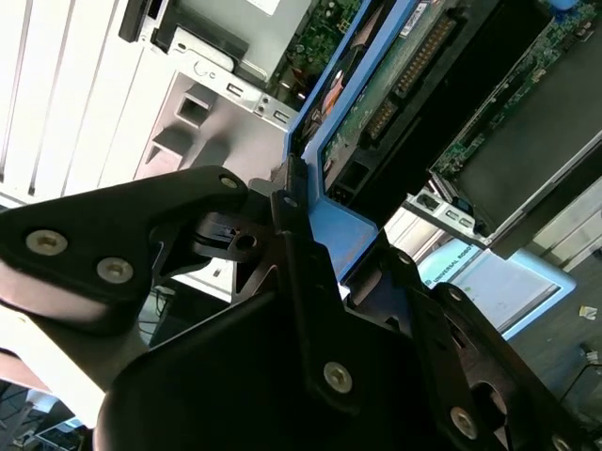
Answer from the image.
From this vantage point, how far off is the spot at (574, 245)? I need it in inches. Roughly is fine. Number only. 21
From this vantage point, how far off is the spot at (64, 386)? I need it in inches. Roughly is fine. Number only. 3
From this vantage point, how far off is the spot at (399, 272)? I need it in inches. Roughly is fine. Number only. 5
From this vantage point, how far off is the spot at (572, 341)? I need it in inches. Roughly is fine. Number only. 73
